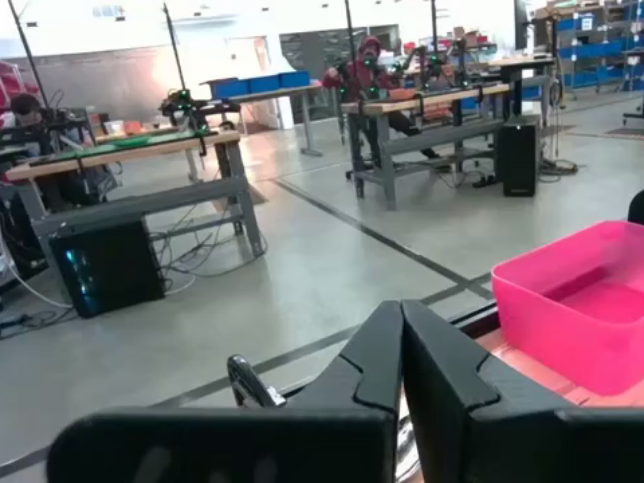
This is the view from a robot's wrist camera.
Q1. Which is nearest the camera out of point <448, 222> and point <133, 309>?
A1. Looking at point <448, 222> and point <133, 309>, what sits nearer the lens is point <133, 309>.

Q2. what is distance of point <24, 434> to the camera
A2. Along the camera's viewing axis, point <24, 434> is 1.76 meters out.

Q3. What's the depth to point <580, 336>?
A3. Along the camera's viewing axis, point <580, 336> is 0.29 meters out.

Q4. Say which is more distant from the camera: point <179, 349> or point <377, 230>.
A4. Comparing how far point <179, 349> and point <377, 230> are from the camera, the farther is point <377, 230>.

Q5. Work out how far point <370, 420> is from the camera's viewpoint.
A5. In this image, the depth of point <370, 420> is roughly 0.03 meters.

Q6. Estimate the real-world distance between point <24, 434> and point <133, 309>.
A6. The distance of point <24, 434> from point <133, 309> is about 0.94 meters.

